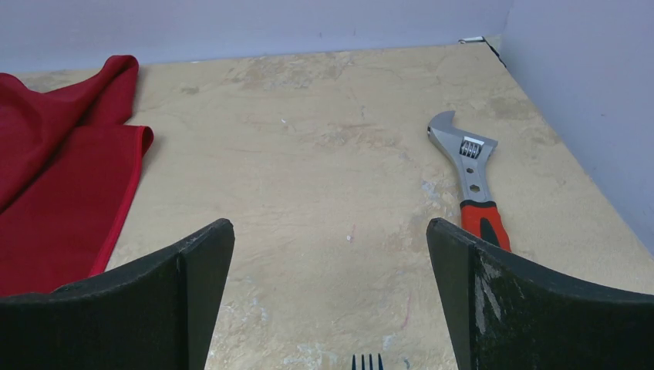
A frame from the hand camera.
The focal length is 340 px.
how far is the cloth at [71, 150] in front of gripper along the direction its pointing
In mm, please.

About 158 mm.

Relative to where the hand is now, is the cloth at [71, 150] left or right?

From what I can see, left.

